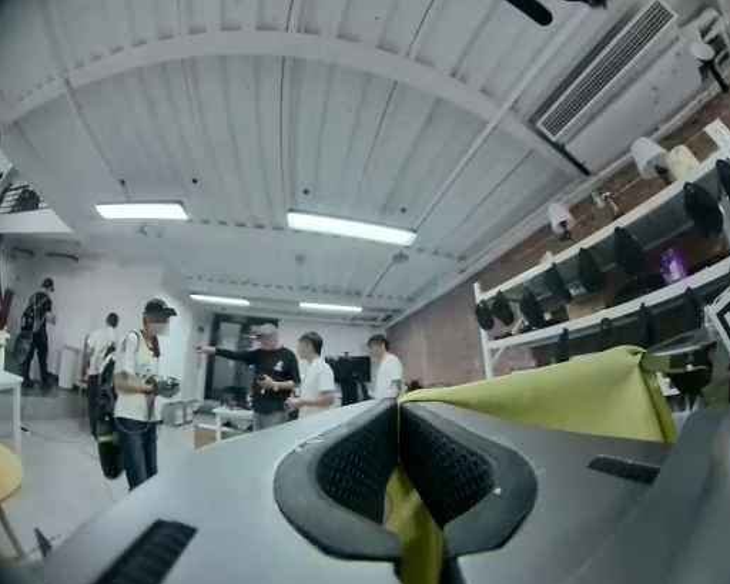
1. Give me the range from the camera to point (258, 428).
about 1.71 m
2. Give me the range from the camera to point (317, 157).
about 1.64 m
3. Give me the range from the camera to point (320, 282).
about 4.05 m
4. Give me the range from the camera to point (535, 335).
about 1.13 m
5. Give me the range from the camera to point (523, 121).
about 1.06 m
